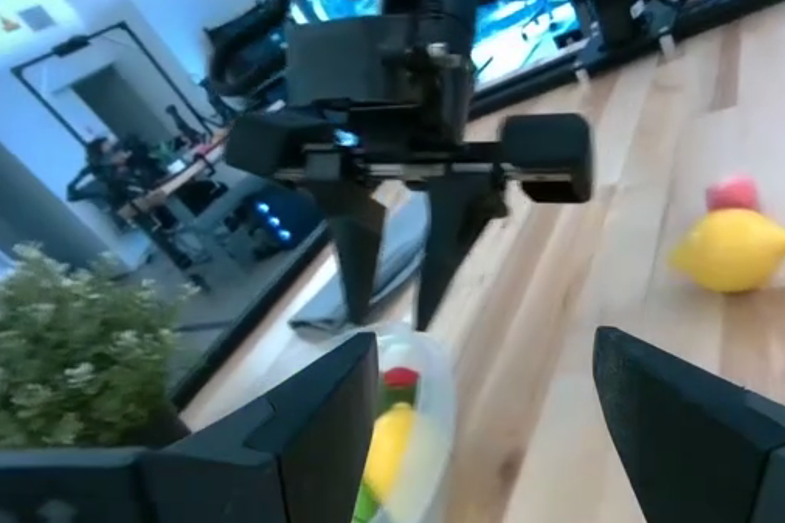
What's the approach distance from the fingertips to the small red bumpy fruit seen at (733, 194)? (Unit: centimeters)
20.4 cm.
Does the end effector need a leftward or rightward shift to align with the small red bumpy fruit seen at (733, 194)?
Right.
